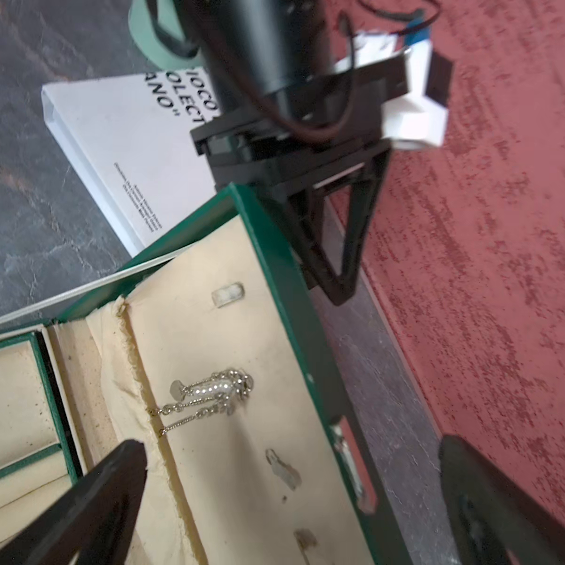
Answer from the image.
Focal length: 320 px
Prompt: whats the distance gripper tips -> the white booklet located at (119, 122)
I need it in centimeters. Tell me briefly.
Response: 29.8 cm, roughly.

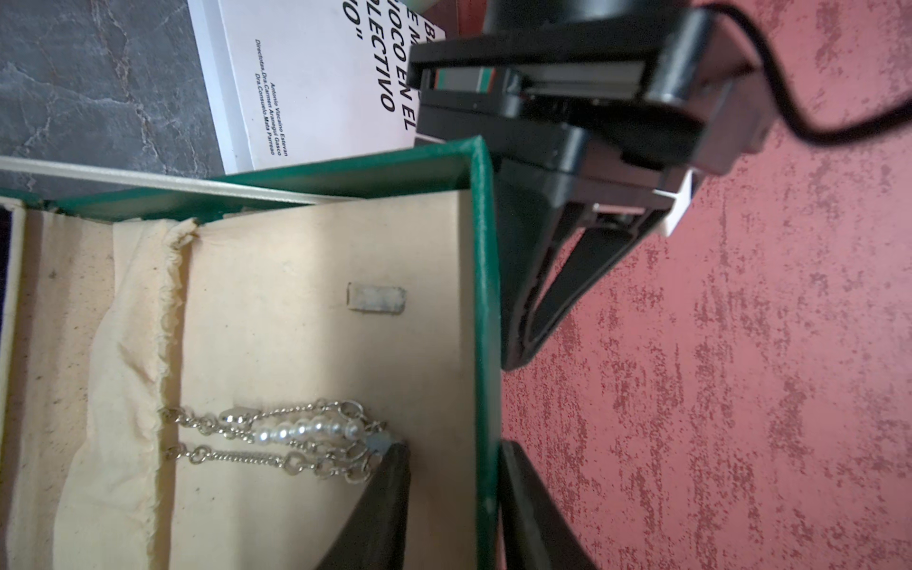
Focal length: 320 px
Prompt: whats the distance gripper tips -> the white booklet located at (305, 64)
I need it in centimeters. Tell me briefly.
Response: 23.9 cm, roughly.

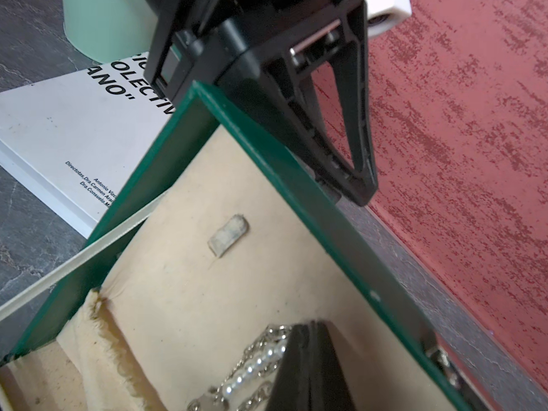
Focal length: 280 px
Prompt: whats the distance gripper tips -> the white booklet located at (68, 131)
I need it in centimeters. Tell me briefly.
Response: 24.2 cm, roughly.

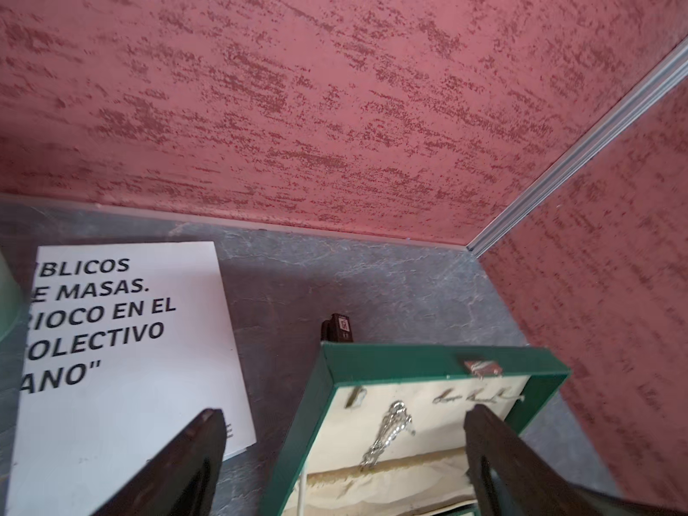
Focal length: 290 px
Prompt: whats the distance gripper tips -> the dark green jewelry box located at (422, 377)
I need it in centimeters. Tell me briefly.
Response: 10.0 cm, roughly.

